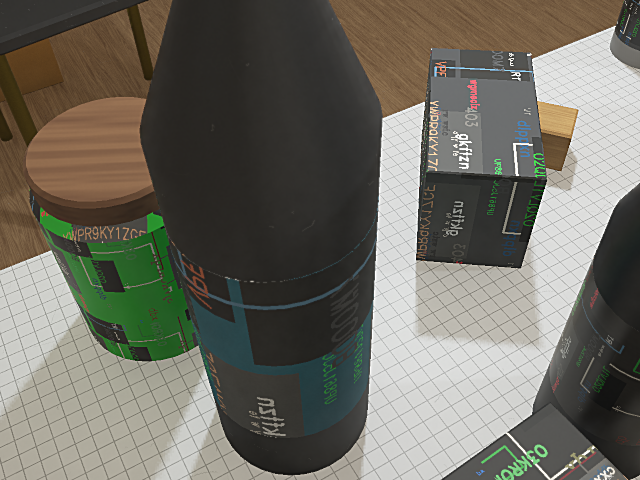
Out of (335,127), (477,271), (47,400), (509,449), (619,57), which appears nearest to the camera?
(335,127)

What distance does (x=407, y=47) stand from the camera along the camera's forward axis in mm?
1865

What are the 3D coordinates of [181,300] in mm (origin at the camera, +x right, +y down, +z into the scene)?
(-68, 30, 345)

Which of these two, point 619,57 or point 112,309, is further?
point 619,57

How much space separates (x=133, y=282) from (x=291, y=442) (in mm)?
102

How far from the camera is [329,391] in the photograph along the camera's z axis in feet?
0.933

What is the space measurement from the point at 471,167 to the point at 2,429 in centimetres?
27.5

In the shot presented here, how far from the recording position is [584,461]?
9.99 inches

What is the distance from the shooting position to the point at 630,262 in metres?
0.237

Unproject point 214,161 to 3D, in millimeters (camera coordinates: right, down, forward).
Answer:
(-29, -21, 192)

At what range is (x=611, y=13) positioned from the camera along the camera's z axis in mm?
1947

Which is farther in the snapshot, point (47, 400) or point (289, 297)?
point (47, 400)

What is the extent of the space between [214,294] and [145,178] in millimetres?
85

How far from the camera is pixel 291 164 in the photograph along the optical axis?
192 millimetres

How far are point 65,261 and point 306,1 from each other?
0.636ft

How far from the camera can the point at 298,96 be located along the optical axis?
0.608 ft

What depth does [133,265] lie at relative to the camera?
0.313 meters
